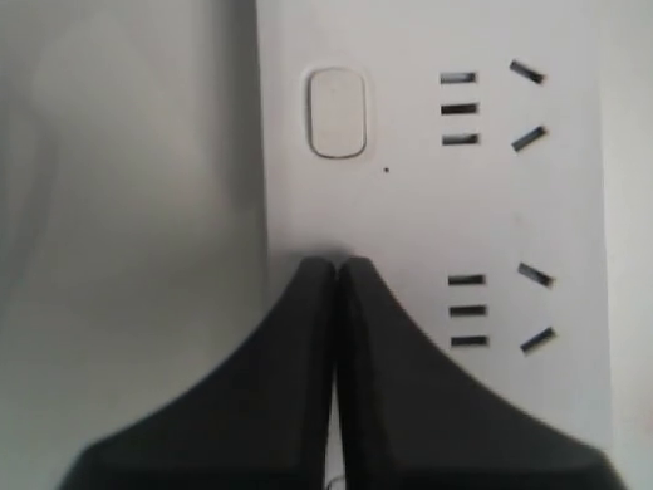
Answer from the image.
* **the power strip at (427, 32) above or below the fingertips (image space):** above
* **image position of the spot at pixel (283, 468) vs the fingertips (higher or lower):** lower
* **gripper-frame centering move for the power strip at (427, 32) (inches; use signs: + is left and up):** [-0.8, 2.1]
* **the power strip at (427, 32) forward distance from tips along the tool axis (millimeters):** 28
